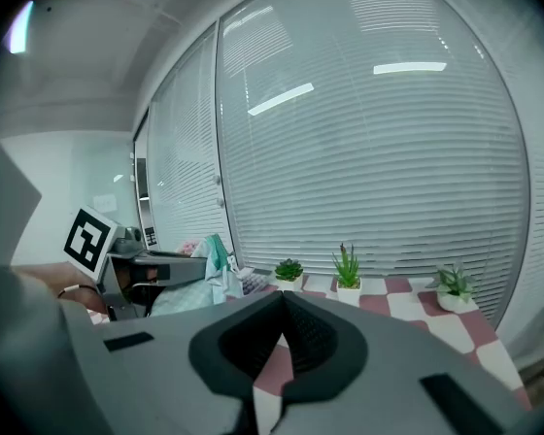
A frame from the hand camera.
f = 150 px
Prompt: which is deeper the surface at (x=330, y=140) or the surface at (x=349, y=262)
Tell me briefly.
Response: Farther: the surface at (x=330, y=140)

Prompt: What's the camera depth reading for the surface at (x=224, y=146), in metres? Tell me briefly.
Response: 0.584 m, roughly.

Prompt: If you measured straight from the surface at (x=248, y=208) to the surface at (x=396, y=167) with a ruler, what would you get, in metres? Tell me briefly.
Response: About 0.502 m apart.

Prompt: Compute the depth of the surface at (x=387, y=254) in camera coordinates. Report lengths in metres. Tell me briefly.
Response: About 0.333 m from the camera.

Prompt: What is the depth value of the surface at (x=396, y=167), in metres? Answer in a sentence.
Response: It's 0.289 m away.

